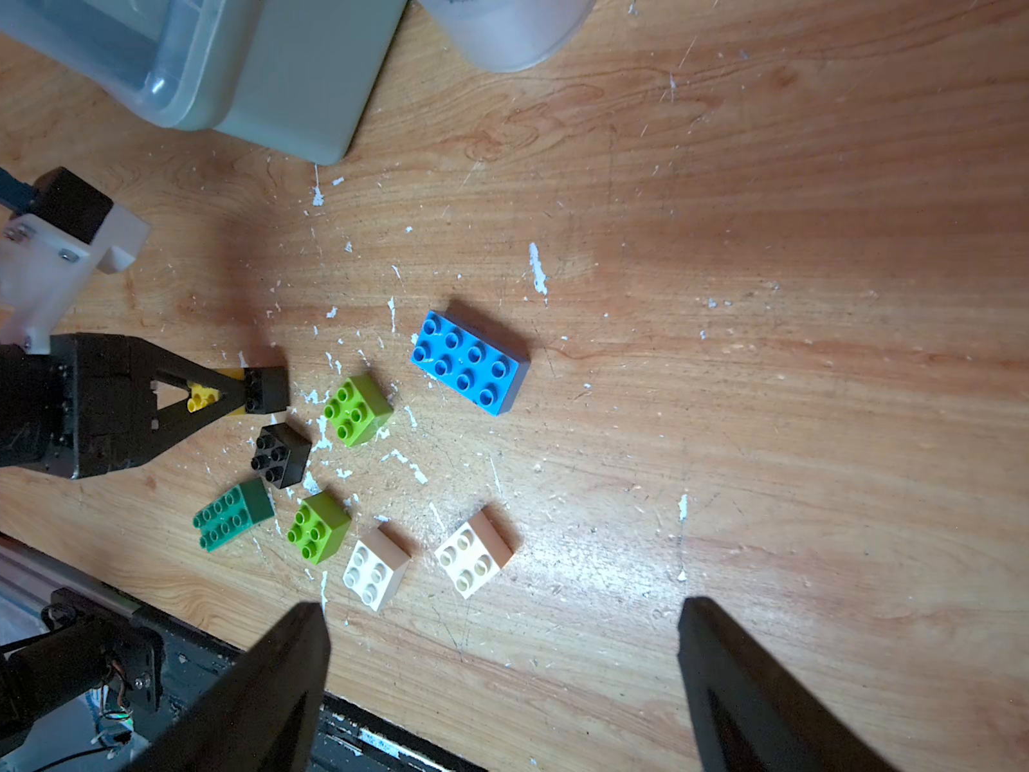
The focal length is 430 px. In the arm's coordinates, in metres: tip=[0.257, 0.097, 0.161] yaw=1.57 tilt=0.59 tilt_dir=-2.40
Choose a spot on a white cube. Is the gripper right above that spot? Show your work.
White cube: at (474, 553)
Spot straight below the gripper: (620, 468)
Gap right in the image ≈ -0.079 m
Gap up in the image ≈ -0.051 m
Image right, in the arm's axes = (cos(yaw), sin(yaw)) = (cos(1.57), sin(1.57)) = (0.001, 1.000)
Image up, in the arm's axes = (-sin(yaw), cos(yaw)) = (-1.000, 0.001)
Move = gap right · image right + gap up · image up = -0.079 · (0.001, 1.000) + (-0.051) · (-1.000, 0.001) = (0.051, -0.079) m
Goal = tip + move = (0.257, 0.097) + (0.051, -0.079) = (0.308, 0.018) m
Length of the move = √(0.051² + (-0.079)²) = 0.094 m
Lined up (within 0.02 m)? 0.094 ≥ 0.02, so no
